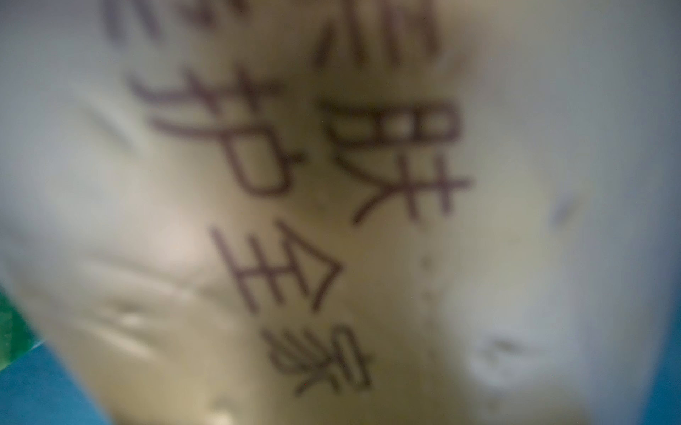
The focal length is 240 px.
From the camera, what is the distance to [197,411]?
6.5 cm

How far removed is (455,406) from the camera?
0.068 metres

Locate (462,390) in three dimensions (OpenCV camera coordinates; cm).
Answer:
(3.5, 4.3, 6.6)

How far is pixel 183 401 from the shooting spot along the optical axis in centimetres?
6.5

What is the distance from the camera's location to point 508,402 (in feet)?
0.209

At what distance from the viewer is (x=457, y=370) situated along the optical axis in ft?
0.216

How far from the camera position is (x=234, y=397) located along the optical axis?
67 mm

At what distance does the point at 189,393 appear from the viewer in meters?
0.065

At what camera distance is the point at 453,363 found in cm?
6.6

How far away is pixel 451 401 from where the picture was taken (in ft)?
0.222
